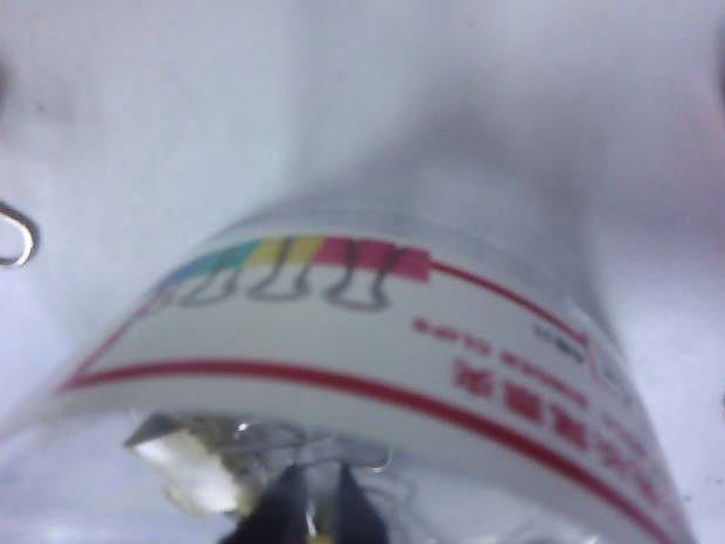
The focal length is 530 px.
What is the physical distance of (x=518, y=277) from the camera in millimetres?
77

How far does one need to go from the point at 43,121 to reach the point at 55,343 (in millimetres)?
46

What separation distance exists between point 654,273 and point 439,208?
0.032m

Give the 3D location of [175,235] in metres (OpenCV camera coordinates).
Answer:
(-0.031, -0.006, 0.089)

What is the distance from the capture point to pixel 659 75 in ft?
0.208

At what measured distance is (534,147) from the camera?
7.1 centimetres

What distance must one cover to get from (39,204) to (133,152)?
0.023 m

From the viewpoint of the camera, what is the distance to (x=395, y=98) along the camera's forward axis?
0.234 ft

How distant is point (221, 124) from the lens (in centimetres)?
7.8

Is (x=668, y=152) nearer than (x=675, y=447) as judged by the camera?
Yes

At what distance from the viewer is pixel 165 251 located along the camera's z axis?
0.299 feet

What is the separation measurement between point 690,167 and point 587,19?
0.023 m

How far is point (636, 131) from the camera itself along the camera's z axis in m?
0.067

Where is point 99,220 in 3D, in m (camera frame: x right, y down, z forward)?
(-0.044, -0.009, 0.091)

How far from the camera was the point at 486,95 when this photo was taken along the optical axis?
2.70 inches

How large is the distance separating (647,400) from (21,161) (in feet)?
0.359

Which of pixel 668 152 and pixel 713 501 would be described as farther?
pixel 713 501

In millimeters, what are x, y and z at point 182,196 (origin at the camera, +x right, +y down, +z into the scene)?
(-29, -12, 85)

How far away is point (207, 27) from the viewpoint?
0.237 feet

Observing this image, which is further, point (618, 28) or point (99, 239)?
point (99, 239)
